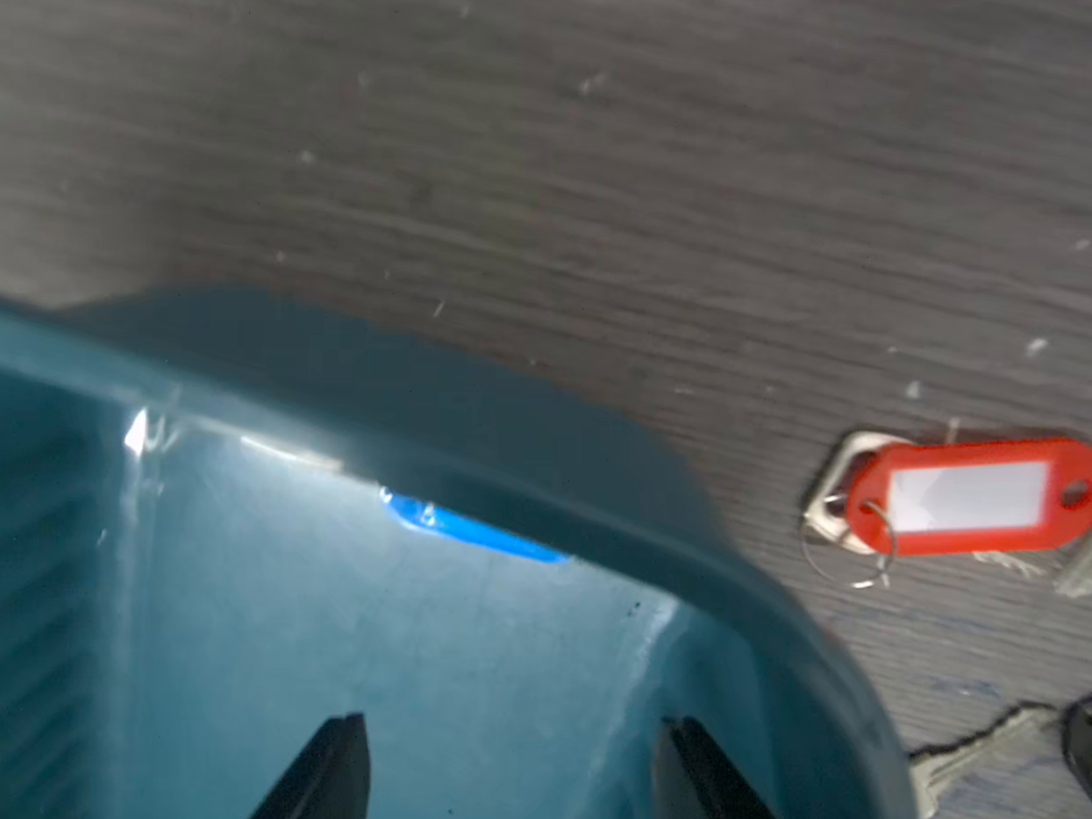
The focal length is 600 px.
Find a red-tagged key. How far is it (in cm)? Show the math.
Location: (1013, 494)
Endpoints: (976, 443), (980, 550)
Span in pixels = √((980 − 976)² + (550 − 443)²) = 107 px
Physical span ≈ 2.2 cm
Distance = focal length × physical span ÷ span in pixels = 600 × 2.2 ÷ 107 = 12.3 cm
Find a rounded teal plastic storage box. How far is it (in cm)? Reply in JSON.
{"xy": [127, 572], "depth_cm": 14.9}
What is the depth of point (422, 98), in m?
0.110
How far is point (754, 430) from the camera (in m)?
0.123
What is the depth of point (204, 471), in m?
0.139
